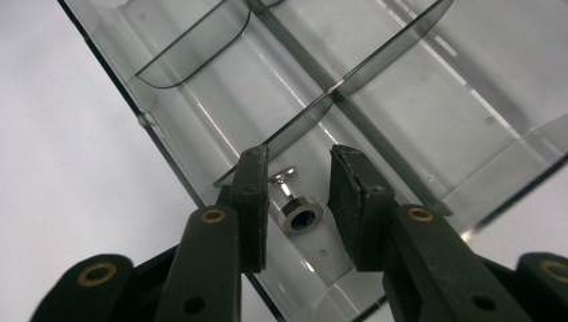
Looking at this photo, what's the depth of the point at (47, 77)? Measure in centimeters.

The camera is 16.0 cm from the point at (47, 77).

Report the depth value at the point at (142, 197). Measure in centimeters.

It's roughly 14.1 cm from the lens.

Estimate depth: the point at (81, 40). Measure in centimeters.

It's 16.0 cm away.

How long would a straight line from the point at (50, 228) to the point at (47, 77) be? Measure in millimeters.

I'd say 83 mm.

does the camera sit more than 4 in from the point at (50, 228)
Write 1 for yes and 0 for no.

1

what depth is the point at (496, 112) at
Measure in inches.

4.7 in, roughly.

